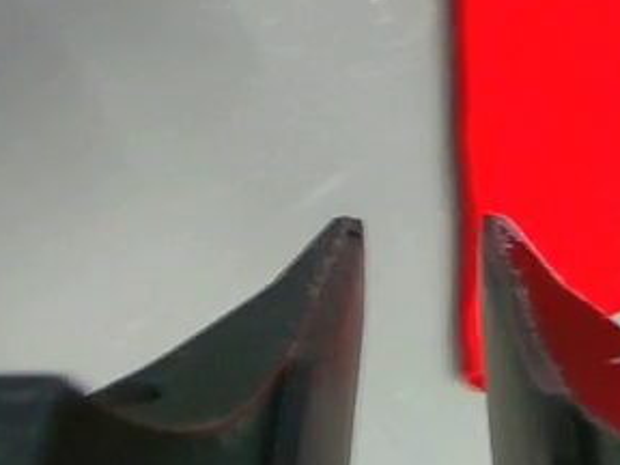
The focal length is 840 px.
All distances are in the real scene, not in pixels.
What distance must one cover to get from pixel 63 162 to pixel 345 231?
0.251 feet

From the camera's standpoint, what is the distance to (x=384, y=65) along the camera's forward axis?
0.729 ft

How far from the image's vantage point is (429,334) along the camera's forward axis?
285mm

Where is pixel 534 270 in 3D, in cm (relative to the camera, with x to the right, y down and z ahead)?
(3.1, 0.5, 11.4)

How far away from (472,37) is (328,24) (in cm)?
4.9

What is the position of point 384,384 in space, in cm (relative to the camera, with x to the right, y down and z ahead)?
(2.5, 4.9, 28.2)

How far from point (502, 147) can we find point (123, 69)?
0.414 feet

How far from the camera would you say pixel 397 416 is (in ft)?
0.963

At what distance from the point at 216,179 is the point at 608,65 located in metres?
0.145

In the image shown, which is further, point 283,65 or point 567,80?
point 567,80

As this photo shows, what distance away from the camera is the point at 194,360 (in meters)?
0.088

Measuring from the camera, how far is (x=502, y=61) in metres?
0.243

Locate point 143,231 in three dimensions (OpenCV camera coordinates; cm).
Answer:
(-3.8, -0.1, 20.4)

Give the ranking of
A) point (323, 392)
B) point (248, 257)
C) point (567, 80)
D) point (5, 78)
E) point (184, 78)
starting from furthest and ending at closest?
point (567, 80)
point (248, 257)
point (184, 78)
point (5, 78)
point (323, 392)

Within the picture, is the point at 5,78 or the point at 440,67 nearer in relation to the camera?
the point at 5,78

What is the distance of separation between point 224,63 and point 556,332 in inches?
4.88

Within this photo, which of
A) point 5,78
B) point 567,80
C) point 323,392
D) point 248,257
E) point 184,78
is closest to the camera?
point 323,392

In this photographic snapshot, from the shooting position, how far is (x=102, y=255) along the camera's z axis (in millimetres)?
201

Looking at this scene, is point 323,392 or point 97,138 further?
point 97,138

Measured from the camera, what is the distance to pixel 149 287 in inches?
8.36

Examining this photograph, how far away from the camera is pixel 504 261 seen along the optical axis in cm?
11.8

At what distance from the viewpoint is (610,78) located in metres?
0.276

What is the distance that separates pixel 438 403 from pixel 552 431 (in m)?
0.246
